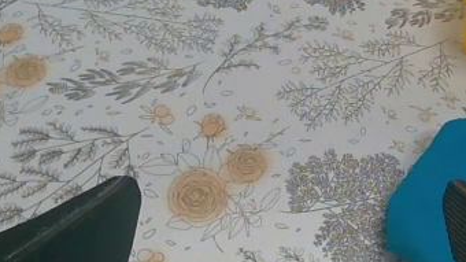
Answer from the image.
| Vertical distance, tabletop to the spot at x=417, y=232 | 3.3 centimeters |
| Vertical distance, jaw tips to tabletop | 20.1 centimeters |
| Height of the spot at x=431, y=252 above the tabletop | 4.1 centimeters |
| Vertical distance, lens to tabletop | 33.5 centimeters |
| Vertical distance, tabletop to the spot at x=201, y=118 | 0.0 centimeters |
